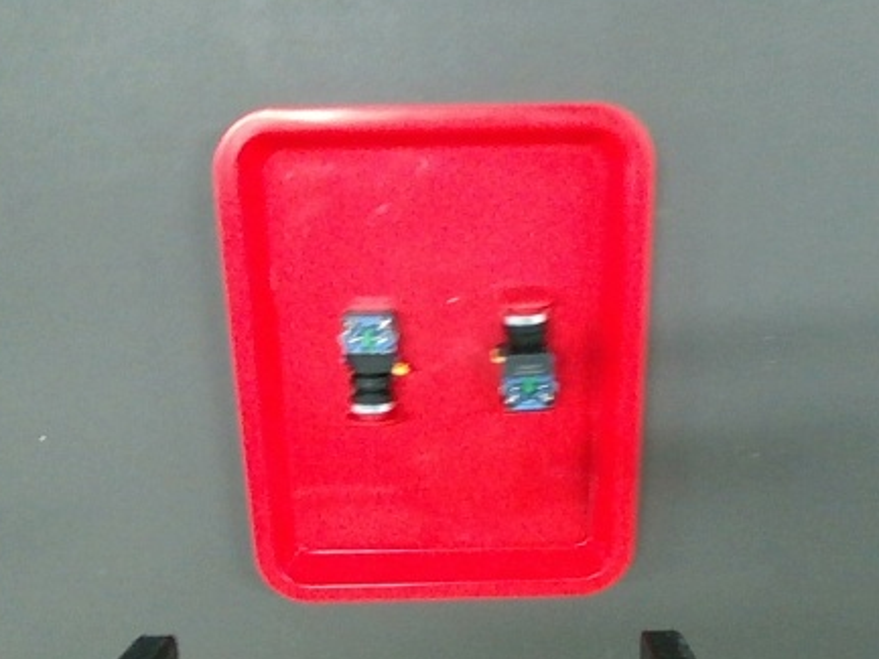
> Does the red tray measure less than 40 cm from side to side?
yes
